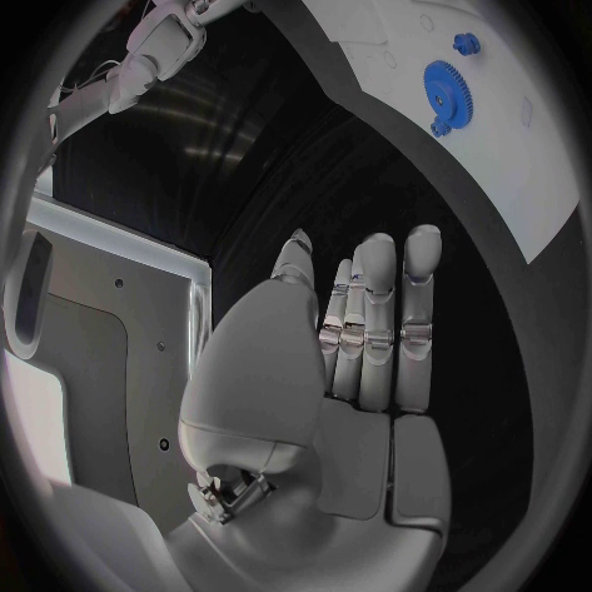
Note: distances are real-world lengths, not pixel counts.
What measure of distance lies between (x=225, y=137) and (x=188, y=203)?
0.651 meters

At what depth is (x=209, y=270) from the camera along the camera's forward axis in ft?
6.295

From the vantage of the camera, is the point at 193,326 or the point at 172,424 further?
the point at 193,326

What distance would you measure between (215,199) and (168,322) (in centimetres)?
106.6

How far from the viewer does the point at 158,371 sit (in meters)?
1.240

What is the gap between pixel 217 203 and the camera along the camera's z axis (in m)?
1.317

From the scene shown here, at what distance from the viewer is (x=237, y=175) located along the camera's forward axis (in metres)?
1.129

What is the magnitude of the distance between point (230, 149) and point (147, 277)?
4.541ft

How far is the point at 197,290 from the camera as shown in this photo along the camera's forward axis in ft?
5.736

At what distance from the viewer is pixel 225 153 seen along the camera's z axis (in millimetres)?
972

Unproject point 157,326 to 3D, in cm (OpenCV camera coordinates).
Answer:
(-136.6, 23.3, 135.9)

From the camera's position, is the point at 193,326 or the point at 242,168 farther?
the point at 193,326

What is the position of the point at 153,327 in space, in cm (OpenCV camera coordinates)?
(-139.2, 24.0, 132.8)

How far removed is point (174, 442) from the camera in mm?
1109

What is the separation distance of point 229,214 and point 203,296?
2.680ft

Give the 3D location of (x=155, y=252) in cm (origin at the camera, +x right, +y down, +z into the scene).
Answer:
(-161.8, -40.6, 157.6)

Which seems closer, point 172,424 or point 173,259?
point 172,424

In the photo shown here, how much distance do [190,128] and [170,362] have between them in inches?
61.70

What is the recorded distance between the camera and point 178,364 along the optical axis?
1.384 meters

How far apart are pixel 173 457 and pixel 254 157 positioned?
209.6cm

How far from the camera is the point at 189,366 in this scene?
144.5cm
